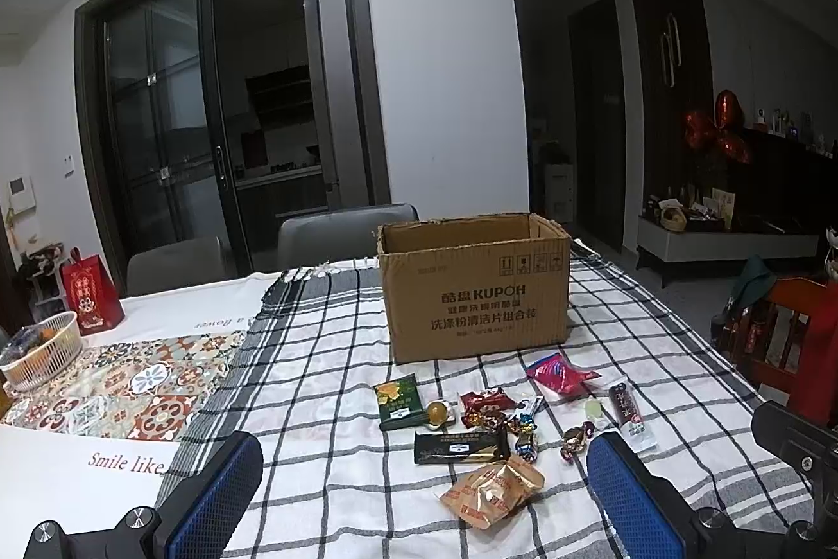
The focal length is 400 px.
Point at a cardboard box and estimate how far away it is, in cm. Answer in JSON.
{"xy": [480, 284], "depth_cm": 46.4}
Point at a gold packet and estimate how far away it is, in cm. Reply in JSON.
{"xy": [487, 493], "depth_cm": 28.7}
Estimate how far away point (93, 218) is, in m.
1.476
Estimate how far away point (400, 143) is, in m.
1.491
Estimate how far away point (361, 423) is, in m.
0.421
